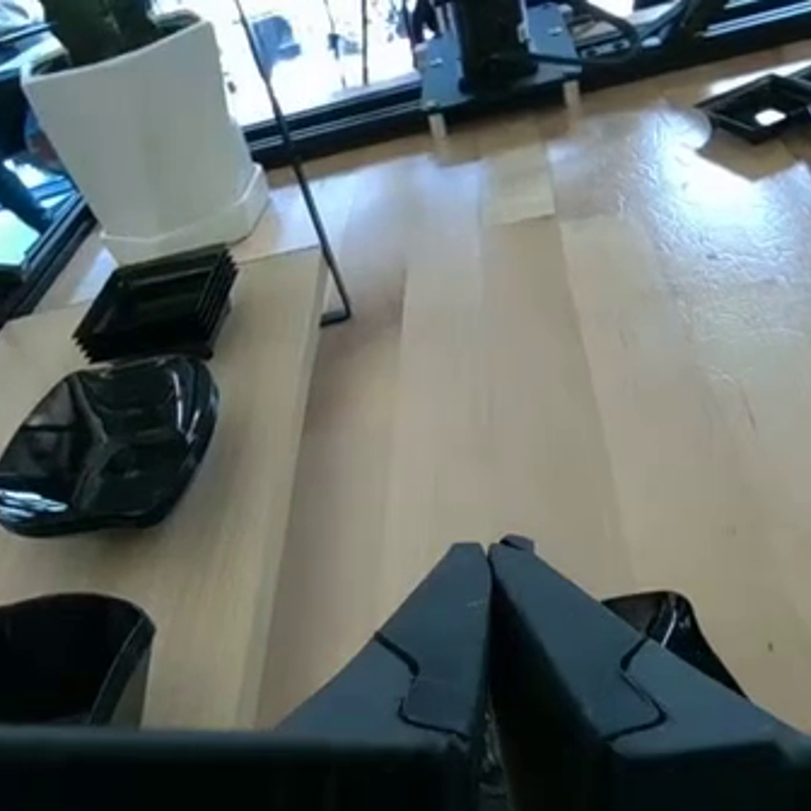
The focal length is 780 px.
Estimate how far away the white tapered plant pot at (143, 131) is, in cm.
53.1
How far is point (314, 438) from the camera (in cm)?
38.1
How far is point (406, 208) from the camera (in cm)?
55.0
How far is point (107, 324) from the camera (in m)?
0.36
